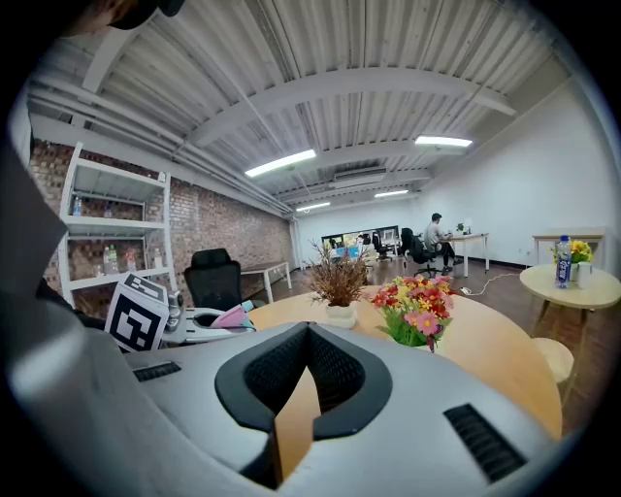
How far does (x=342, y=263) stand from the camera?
41.9 cm

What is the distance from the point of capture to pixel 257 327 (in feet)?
1.665

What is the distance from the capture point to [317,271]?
439 millimetres

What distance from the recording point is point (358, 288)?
419mm

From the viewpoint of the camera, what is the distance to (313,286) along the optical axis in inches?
17.63
